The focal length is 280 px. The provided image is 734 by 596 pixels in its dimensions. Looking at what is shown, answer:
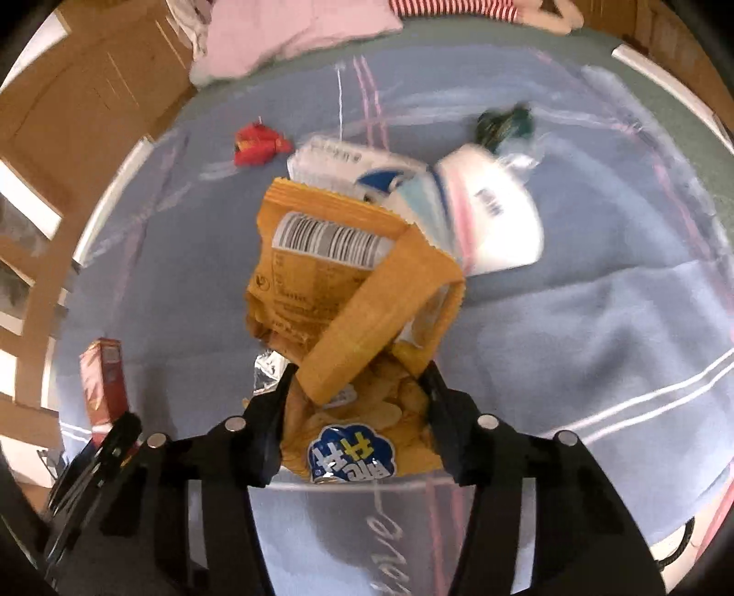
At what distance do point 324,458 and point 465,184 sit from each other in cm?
15.0

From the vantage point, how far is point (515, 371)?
148 mm

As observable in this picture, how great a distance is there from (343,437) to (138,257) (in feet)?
1.232

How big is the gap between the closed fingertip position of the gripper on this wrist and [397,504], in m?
0.087

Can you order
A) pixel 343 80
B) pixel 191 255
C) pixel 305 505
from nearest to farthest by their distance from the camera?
1. pixel 305 505
2. pixel 191 255
3. pixel 343 80

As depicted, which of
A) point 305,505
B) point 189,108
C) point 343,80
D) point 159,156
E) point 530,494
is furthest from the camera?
point 189,108

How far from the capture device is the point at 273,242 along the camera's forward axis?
3.68 inches

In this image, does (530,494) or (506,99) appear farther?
(506,99)

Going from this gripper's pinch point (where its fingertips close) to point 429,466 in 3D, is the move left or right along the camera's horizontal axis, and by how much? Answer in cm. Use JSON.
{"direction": "right", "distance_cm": 2.4}

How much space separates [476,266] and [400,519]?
15.3cm

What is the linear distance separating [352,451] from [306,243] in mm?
72

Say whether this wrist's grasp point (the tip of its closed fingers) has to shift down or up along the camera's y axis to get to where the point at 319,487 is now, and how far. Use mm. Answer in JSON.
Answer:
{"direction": "down", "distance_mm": 81}

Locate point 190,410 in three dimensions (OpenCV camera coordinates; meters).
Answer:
(-0.140, 0.091, 0.184)

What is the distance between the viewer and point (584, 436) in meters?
0.117

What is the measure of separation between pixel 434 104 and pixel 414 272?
1.015ft

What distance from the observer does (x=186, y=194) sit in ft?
1.038

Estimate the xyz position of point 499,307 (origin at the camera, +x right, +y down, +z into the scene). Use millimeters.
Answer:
(87, 6, 166)

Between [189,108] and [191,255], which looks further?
[189,108]

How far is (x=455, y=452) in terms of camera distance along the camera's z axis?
7.2 centimetres

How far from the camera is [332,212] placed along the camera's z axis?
9.0cm

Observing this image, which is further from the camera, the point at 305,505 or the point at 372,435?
the point at 305,505

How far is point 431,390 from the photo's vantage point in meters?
0.097

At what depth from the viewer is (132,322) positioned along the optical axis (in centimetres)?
24.3

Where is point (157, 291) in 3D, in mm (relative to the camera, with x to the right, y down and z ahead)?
(-226, -7, 250)

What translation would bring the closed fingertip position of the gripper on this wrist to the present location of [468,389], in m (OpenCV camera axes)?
(0.060, 0.017, 0.022)

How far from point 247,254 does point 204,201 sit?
0.437 feet

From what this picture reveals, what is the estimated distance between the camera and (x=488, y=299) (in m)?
0.170
